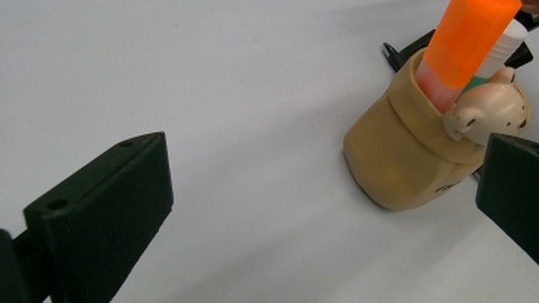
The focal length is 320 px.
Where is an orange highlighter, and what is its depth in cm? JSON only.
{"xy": [483, 5], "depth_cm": 11.4}
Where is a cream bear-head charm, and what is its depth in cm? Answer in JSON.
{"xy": [491, 109], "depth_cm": 12.7}
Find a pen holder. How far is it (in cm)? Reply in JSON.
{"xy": [408, 162], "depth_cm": 16.9}
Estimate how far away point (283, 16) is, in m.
0.29
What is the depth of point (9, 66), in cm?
19.2
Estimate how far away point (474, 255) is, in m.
0.20
